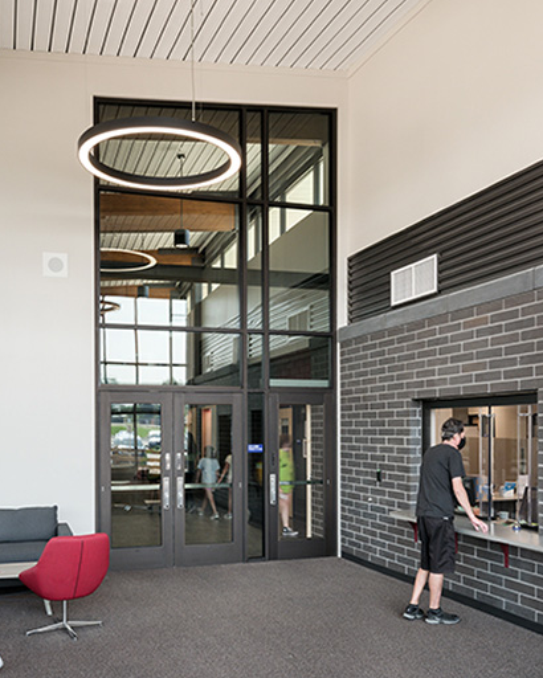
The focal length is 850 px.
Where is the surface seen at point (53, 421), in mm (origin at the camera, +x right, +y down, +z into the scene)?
(-2377, 899, 9203)

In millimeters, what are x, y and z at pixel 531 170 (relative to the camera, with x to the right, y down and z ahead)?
(2049, -1337, 6762)

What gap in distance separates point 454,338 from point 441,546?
1.93 m

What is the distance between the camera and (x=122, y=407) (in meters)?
9.51

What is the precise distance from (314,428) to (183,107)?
410 centimetres

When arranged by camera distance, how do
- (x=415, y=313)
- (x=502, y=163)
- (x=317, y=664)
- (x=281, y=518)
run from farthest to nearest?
(x=281, y=518)
(x=415, y=313)
(x=502, y=163)
(x=317, y=664)

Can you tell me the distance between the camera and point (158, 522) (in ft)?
31.2

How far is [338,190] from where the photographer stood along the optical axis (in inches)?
406

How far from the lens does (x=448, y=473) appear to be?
678 centimetres

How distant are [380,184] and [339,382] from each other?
2.42m

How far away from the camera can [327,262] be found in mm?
10329

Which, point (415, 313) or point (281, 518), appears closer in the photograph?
point (415, 313)

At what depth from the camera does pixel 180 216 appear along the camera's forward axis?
9.92 metres

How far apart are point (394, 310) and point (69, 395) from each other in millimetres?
3636

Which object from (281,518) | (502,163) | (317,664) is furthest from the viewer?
(281,518)

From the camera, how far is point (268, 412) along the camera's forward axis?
393 inches

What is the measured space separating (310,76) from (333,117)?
57 centimetres

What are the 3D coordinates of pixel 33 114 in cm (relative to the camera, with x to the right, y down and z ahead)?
(-266, -252, 928)

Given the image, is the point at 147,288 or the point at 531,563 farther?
the point at 147,288

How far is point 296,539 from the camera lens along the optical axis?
1001cm

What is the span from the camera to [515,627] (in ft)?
22.1

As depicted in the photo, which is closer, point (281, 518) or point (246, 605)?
point (246, 605)

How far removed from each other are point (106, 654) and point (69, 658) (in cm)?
26
